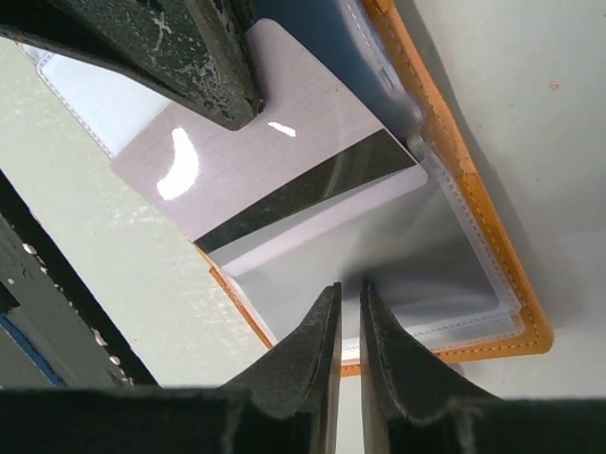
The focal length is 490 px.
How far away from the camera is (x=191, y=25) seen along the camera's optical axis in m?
0.10

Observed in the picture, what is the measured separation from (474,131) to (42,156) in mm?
156

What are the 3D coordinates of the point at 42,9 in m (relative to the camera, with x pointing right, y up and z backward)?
(-0.050, 0.042, -0.101)

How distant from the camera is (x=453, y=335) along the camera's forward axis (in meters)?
0.14

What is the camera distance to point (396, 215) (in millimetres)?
130

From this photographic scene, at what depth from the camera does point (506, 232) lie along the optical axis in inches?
5.02

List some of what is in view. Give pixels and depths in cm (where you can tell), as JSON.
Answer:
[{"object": "card holder", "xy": [460, 183], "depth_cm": 12.2}, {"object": "striped card", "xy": [267, 188], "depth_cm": 13.9}, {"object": "clear sleeve", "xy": [415, 267]}]

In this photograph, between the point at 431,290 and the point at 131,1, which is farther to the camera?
the point at 431,290

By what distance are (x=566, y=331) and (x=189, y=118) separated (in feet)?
0.40

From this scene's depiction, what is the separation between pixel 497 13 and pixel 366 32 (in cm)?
2.8

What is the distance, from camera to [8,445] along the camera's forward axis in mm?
33

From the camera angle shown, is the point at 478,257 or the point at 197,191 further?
the point at 197,191

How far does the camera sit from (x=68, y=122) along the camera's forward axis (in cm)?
17.5

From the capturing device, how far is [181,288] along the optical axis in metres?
0.20

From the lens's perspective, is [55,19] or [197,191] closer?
[55,19]

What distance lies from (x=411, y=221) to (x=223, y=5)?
0.07m

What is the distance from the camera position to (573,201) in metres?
0.12

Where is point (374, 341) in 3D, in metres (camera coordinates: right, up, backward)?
(0.015, -0.023, -0.097)
